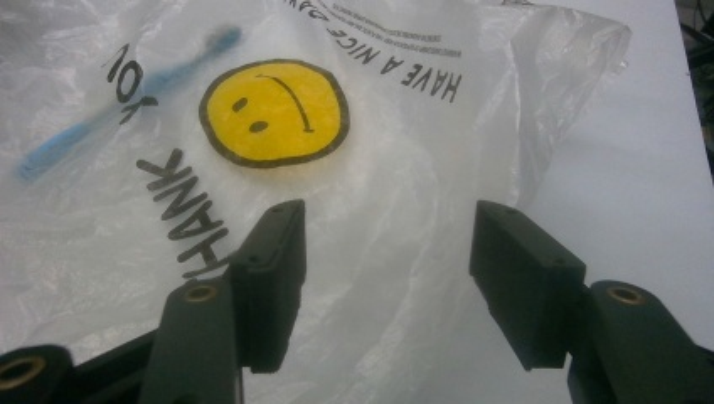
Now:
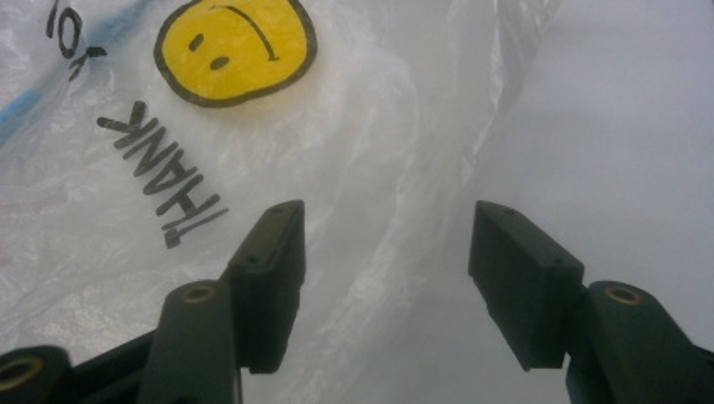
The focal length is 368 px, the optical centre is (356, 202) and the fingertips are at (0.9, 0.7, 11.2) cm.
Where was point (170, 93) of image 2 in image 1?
[208, 146]
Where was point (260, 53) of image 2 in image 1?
[297, 123]
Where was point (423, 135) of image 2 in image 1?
[440, 225]
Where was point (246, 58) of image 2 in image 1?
[284, 126]
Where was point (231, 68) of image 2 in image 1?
[269, 133]
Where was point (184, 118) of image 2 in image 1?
[217, 172]
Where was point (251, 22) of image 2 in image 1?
[292, 95]
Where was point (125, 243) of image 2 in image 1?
[144, 285]
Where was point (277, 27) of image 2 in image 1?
[315, 103]
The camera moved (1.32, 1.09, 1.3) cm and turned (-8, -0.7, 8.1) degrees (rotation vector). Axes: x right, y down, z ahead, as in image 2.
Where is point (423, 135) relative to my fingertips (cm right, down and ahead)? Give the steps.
Match in image 1: (440, 225)
Lens distortion: small
With the camera's turn undone = (440, 225) rotated by (8, 0.7, -8.1) degrees = (444, 161)
Disparity in y = 161 - 135 = 26 px
Pixels from centre = 161 - 202 = -41 px
Depth = (focal length × move down - pixels from centre × move ahead) / disparity = (368 × 1.09 - (-41) × 1.3) / 26 = (401.12 - (-53.3)) / 26 = 454.42 / 26 = 17.5 cm
Right of the camera = (x - centre x) × depth / focal length = (423 - 356) × 17.5 / 368 = 3.2 cm
Down from the camera = (y - centre y) × depth / focal length = (135 - 202) × 17.5 / 368 = -3.2 cm
From the fingertips = (right, down, depth) - fingertips = (3.2, -3.2, 17.5) - (0.9, 0.7, 11.2) = (2.3, -3.9, 6.3) cm
Between the fingers? no
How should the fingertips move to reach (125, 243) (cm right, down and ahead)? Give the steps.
Match in image 1: (144, 285)
Lens distortion: small
With the camera's turn undone = (144, 285) rotated by (8, 0.7, -8.1) degrees = (165, 260)
Disparity in x = 165 - 125 = 40 px
Pixels from centre = 165 - 356 = -191 px
Depth = (focal length × move right - pixels from centre × move ahead) / disparity = (368 × 1.32 - (-191) × 1.3) / 40 = (485.76 - (-248.3)) / 40 = 734.06 / 40 = 18.4 cm
Right of the camera ≈ -11.7 cm
Down from the camera ≈ 2.1 cm
From the fingertips = (right, down, depth) - fingertips = (-11.7, 2.1, 18.4) - (0.9, 0.7, 11.2) = (-12.6, 1.4, 7.2) cm
Between the fingers? no
